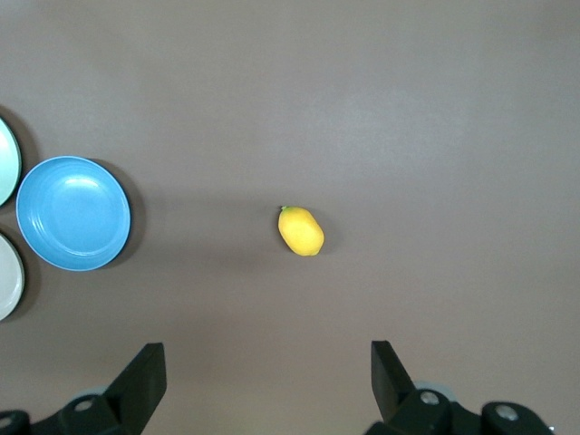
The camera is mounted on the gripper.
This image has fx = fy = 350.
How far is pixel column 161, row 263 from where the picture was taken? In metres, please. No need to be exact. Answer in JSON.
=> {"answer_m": 0.62}
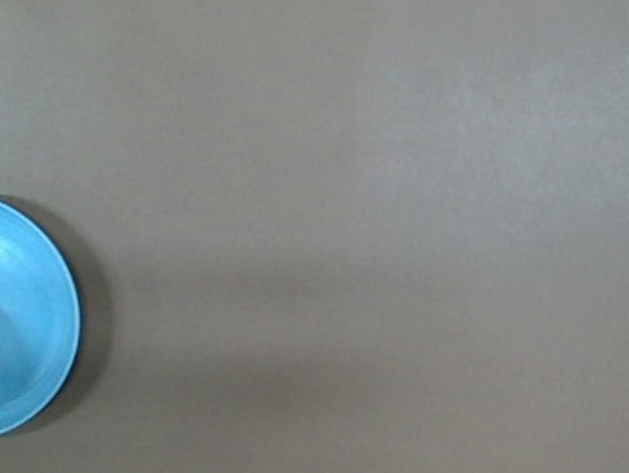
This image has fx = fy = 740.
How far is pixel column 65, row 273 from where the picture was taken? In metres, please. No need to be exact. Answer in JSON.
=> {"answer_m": 0.61}
